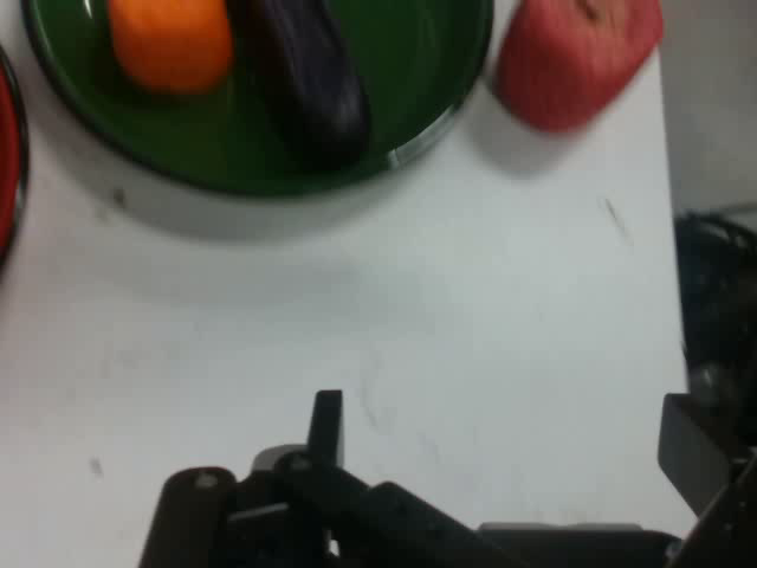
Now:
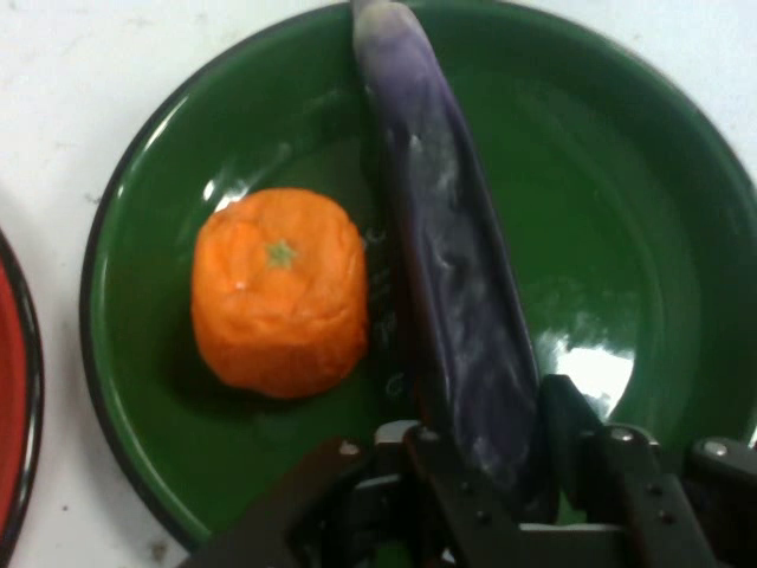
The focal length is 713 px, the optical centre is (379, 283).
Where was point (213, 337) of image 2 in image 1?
[129, 28]
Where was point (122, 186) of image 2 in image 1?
out of view
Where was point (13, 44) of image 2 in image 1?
out of view
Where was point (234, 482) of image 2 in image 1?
[161, 143]
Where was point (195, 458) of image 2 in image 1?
[131, 128]
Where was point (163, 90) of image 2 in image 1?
out of view
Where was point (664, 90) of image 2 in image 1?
out of view
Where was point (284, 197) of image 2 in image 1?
out of view
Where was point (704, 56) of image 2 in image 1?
out of view
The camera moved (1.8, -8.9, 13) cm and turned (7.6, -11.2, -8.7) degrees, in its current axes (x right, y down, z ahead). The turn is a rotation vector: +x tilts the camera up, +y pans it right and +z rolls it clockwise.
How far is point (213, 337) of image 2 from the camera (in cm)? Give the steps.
In image 1: (129, 28)
Lens distortion: small
Without the rotation = (129, 28) rotated by (-7.6, 11.2, 8.7) degrees = (314, 117)
Disparity in y = 117 - 337 = -220 px
Pixels from centre = 117 - 283 = -166 px
Depth = (focal length × move down - pixels from centre × move ahead) / disparity = (713 × (-8.9) - (-166) × 13) / (-220) = (-6345.7 - (-2158)) / (-220) = -4187.7 / (-220) = 19.0 cm
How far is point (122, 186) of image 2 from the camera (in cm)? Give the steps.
In image 1: out of view, so can't triangulate
Depth ≈ 23.4 cm
